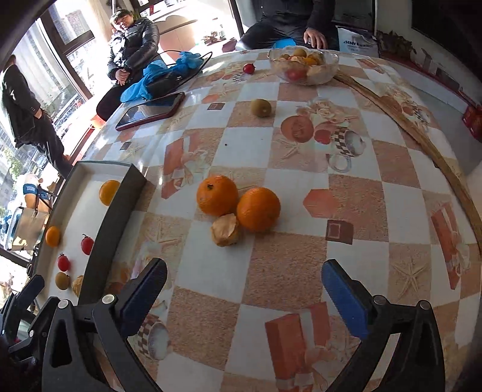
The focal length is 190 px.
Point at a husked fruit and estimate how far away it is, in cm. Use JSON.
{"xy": [225, 230], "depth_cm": 14.4}
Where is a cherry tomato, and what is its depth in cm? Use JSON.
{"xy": [248, 68], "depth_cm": 28.7}
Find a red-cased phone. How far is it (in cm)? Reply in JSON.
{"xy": [151, 112], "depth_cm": 29.2}
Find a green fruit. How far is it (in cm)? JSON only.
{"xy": [261, 108], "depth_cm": 21.0}
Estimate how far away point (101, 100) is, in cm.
92.2
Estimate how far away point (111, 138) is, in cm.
30.6
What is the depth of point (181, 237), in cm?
17.2
